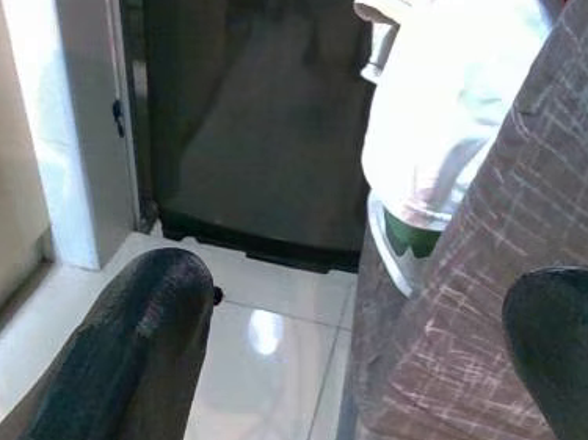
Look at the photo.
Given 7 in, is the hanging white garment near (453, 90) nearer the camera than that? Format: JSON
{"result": false}
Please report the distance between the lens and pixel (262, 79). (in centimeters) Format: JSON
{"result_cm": 98.3}
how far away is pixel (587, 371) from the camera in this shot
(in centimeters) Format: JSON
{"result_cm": 7.5}
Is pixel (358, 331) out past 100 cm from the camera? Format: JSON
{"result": false}
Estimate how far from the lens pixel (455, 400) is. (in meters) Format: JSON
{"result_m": 0.442}
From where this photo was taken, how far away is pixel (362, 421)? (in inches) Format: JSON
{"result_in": 19.8}
